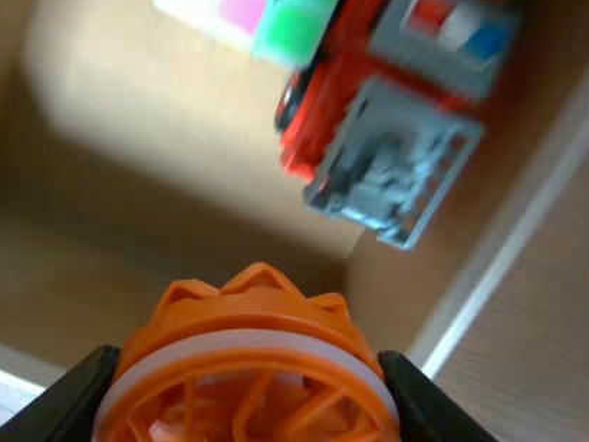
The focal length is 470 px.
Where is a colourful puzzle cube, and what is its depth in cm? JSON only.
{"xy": [257, 2], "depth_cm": 14.9}
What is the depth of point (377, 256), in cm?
20.3
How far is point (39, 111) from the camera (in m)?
0.217
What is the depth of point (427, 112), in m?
0.145
